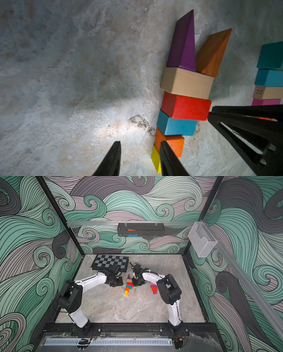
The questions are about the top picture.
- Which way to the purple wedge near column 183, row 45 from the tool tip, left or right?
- Right, I think.
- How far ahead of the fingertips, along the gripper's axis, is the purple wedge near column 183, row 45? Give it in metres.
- Around 0.059 metres to go.
